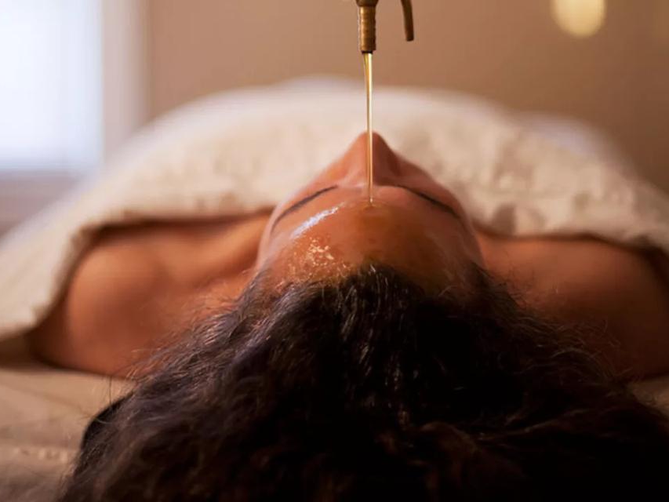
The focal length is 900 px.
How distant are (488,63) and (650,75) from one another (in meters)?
0.33

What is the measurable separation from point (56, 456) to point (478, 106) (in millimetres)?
872

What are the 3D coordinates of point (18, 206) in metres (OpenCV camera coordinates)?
(-0.68, -0.10, 1.93)

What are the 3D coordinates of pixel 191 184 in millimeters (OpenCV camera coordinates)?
(-175, -81, 1103)

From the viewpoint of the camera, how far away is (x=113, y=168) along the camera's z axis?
1.44 meters

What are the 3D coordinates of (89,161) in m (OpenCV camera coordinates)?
(-0.52, -0.19, 1.93)

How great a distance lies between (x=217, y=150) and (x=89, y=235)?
22 centimetres

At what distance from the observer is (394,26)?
172cm

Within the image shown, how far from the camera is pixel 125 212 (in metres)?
1.05

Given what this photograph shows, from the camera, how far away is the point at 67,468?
725 mm

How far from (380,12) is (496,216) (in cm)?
73

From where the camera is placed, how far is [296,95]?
1.46m

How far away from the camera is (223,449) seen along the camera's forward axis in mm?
501

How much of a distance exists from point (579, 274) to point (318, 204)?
34 centimetres

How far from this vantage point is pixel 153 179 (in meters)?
1.11

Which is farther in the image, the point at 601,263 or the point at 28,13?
the point at 28,13

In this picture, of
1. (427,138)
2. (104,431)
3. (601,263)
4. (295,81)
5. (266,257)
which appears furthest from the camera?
(295,81)

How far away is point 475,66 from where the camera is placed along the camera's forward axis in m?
1.89

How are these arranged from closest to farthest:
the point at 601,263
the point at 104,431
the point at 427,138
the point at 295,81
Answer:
the point at 104,431 < the point at 601,263 < the point at 427,138 < the point at 295,81

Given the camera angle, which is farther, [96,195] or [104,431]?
[96,195]

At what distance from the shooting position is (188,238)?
108 centimetres

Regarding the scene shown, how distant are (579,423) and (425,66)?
4.73 ft
